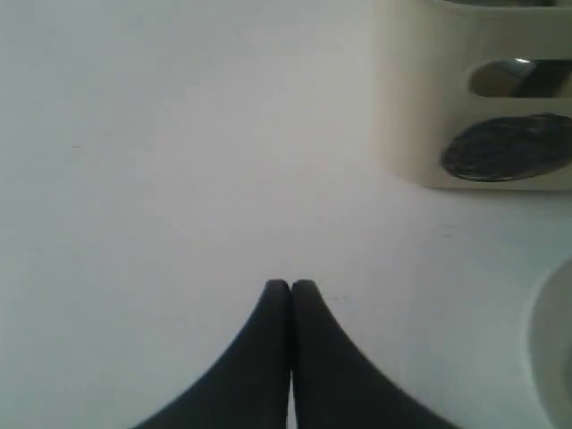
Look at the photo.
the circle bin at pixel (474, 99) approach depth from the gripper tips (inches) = 4.0
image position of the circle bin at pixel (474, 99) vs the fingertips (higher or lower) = higher
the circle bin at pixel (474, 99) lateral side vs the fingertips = right
